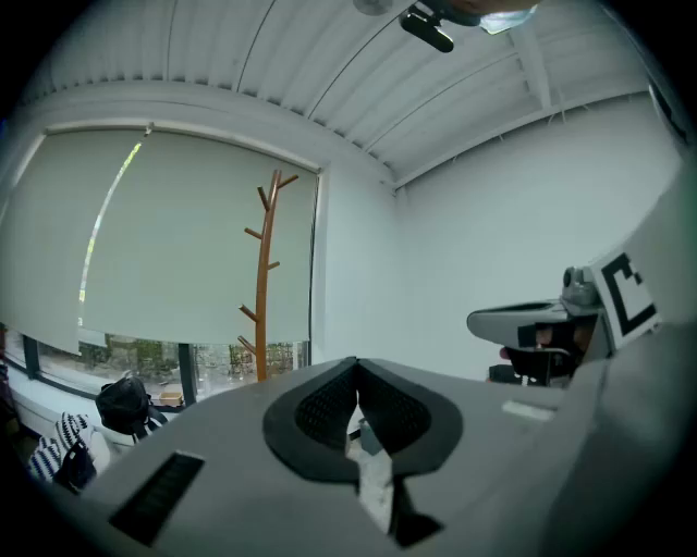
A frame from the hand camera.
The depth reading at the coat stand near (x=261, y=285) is 1.6 feet.
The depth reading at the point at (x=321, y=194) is 4.9 feet.
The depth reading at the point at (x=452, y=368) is 4.3 feet.
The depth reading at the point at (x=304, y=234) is 4.6 feet.
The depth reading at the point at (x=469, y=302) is 4.3 feet.
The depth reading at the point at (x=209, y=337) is 2.7 feet.
